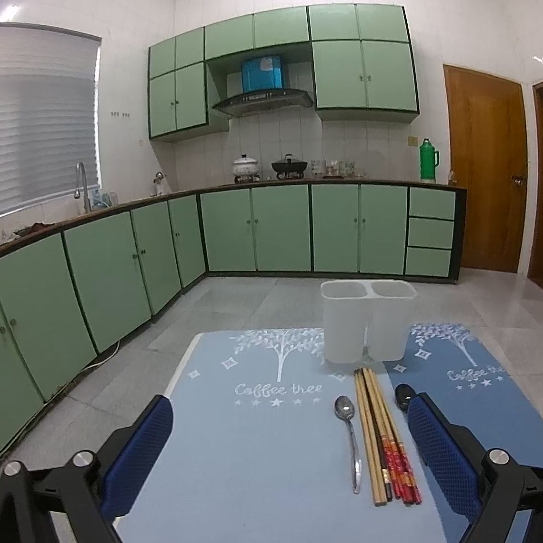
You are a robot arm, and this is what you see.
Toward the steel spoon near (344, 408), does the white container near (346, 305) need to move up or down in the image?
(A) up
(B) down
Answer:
(B)
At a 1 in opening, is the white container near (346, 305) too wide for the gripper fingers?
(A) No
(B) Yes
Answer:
(B)
